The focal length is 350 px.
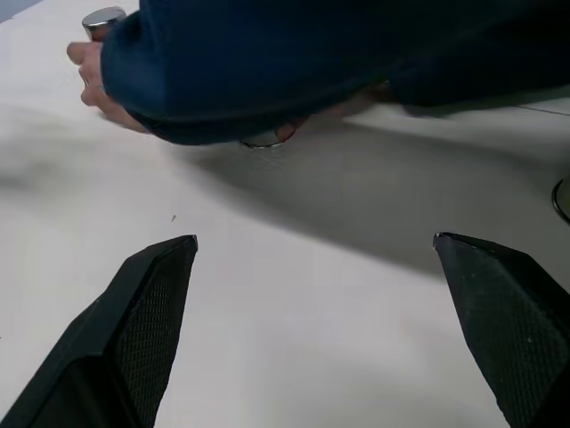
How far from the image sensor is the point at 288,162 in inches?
11.66

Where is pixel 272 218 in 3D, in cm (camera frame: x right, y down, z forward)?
(-0.5, 0.3, 26.1)

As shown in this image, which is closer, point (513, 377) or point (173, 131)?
point (513, 377)

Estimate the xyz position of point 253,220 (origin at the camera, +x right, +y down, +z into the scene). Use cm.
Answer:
(-2.0, 0.5, 26.2)

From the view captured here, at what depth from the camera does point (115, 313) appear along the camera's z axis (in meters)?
0.063

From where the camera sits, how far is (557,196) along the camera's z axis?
23.5cm

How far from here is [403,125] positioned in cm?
30.4

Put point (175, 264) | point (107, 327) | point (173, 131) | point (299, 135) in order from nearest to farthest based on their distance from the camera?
point (107, 327)
point (175, 264)
point (173, 131)
point (299, 135)

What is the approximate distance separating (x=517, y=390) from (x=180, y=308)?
0.076 m

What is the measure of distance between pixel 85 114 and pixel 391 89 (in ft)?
1.074

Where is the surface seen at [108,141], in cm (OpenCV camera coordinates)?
(-17.3, -7.3, 35.1)

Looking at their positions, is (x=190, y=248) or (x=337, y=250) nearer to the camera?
(x=190, y=248)

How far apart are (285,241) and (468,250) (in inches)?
6.47

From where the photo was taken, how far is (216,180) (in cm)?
29.5

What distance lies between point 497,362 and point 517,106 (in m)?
0.303

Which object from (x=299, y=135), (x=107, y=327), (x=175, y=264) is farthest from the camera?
(x=299, y=135)

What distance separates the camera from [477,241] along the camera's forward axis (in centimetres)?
8.9

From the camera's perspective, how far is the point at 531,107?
0.297 metres

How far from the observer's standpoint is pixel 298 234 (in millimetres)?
247

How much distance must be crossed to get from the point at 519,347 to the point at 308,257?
16.8 centimetres

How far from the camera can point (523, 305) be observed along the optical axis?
6.7 centimetres

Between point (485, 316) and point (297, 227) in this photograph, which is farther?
point (297, 227)

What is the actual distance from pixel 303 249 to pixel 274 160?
0.310ft
